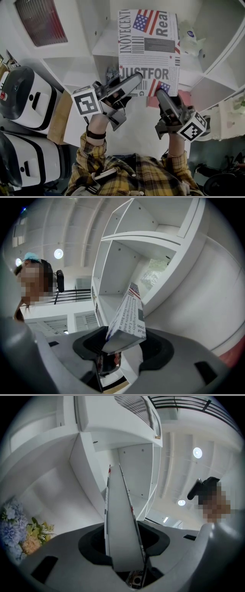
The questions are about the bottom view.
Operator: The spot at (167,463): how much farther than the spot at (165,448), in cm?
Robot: around 7.5cm
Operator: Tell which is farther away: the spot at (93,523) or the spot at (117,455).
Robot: the spot at (93,523)
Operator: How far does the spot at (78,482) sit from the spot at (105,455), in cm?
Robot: around 19.5cm
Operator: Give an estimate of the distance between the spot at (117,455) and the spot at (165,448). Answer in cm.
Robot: around 43.0cm
